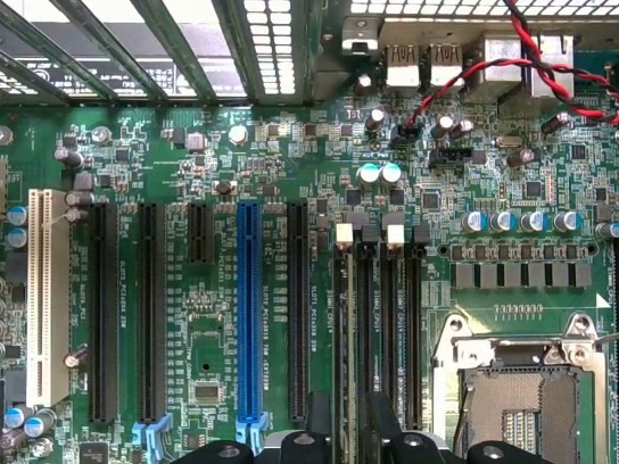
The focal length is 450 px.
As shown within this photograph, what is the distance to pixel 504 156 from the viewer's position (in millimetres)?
196

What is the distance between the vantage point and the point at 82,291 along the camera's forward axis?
0.19 meters

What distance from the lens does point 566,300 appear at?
19.3 centimetres

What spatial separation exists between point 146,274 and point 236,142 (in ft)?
0.22

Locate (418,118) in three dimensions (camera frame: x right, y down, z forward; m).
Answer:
(0.047, -0.049, 0.193)

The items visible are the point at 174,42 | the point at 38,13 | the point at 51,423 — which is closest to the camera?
the point at 174,42

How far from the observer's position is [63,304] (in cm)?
18.5

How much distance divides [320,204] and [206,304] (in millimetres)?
65

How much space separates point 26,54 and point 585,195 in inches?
9.98

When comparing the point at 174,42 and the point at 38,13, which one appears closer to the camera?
the point at 174,42

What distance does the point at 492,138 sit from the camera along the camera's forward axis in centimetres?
19.6

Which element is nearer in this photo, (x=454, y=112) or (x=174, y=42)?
(x=174, y=42)

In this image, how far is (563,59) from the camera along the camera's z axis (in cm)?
16.7

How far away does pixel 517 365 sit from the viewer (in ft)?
0.62

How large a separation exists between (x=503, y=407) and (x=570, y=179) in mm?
105

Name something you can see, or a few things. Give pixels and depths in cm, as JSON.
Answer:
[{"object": "ram", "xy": [340, 370], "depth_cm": 19.0}, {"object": "silver metal chip holder", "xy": [517, 398], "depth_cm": 19.0}]

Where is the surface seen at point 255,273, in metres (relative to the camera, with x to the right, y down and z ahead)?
(-0.023, 0.018, 0.190)

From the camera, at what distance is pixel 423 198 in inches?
7.67
